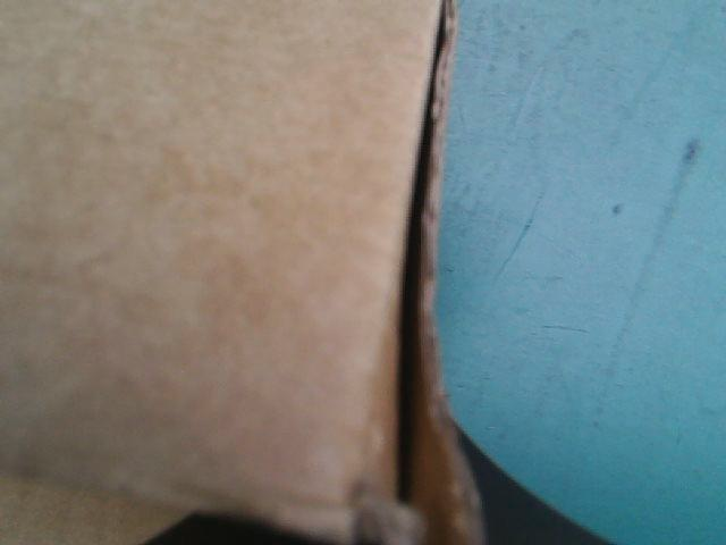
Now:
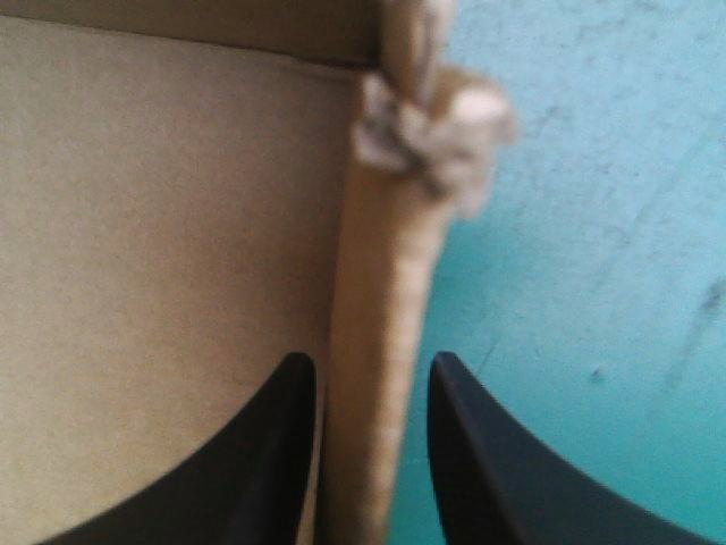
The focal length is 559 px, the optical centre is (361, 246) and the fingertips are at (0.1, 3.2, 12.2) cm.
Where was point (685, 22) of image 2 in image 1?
out of view
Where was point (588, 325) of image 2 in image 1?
[607, 173]
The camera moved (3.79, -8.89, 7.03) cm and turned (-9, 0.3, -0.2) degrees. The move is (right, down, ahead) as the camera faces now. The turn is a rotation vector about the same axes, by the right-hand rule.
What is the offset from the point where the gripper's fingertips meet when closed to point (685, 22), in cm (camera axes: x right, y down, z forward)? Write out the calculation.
Match in image 1: out of view, so can't triangulate
Depth by eye ≈ 13.6 cm
Right of the camera = (x − centre x) × depth ÷ focal length = (685 − 361) × 13.6 ÷ 559 = 7.9 cm
Down from the camera = (y − centre y) × depth ÷ focal length = (22 − 246) × 13.6 ÷ 559 = -5.4 cm
From the fingertips = (right, down, depth) − fingertips = (7.9, -5.4, 13.6) − (0.1, 3.2, 12.2) = (7.8, -8.6, 1.4) cm
Would closing now pinch that exact spot? no
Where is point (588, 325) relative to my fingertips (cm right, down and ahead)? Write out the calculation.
Match in image 1: (607, 173)
Lens distortion: small
Corrected for the turn = (607, 173) rotated by (9, -0.3, 0.2) degrees = (612, 82)
Parallax in y = 82 − 325 = -243 px
Pixels from centre = 82 − 246 = -164 px
Depth = (focal length × move down − pixels from centre × move ahead) ÷ parallax = (559 × (-8.89) − (-164) × 7.03) ÷ (-243) = (-4969.51 − (-1152.92)) ÷ (-243) = -3816.59 ÷ (-243) = 15.7 cm
Right of the camera = (x − centre x) × depth ÷ focal length = (588 − 361) × 15.7 ÷ 559 = 6.4 cm
Down from the camera = (y − centre y) × depth ÷ focal length = (325 − 246) × 15.7 ÷ 559 = 2.2 cm
From the fingertips = (right, down, depth) − fingertips = (6.4, 2.2, 15.7) − (0.1, 3.2, 12.2) = (6.3, -1.0, 3.5) cm
Would closing now pinch that exact spot? no
